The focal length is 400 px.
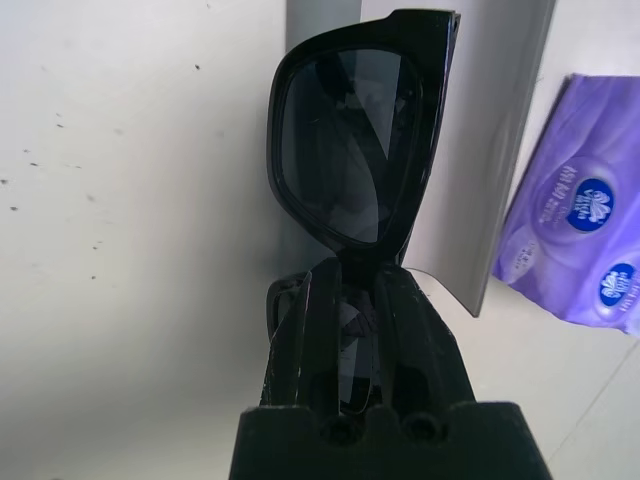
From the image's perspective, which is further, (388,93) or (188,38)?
(188,38)

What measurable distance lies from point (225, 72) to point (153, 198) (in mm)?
59

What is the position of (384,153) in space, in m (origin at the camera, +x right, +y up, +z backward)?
(0.019, 0.024, -0.111)

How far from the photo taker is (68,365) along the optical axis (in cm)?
18.0

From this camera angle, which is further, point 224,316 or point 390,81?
point 224,316

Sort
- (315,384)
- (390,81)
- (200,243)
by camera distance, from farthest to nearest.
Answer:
1. (200,243)
2. (390,81)
3. (315,384)

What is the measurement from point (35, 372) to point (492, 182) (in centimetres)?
21.8

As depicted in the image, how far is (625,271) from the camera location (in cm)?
19.1

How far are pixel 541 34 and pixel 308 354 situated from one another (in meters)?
0.138

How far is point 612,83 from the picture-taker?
7.44 inches

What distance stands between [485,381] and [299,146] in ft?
0.859

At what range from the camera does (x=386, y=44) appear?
9.6 centimetres

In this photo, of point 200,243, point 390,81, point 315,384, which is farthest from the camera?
point 200,243

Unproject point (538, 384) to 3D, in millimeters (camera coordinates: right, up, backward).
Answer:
(184, -120, -326)

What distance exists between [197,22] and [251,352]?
15.7cm

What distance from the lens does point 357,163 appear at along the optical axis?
0.115 m

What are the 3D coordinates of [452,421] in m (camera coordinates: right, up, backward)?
(0.021, -0.028, -0.062)

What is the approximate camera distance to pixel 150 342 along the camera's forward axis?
0.190m

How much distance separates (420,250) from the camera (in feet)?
0.735

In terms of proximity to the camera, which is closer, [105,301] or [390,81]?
[390,81]

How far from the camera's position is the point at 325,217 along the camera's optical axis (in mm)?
125

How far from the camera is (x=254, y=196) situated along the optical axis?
0.589 feet

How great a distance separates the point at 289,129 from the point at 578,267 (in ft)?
0.538
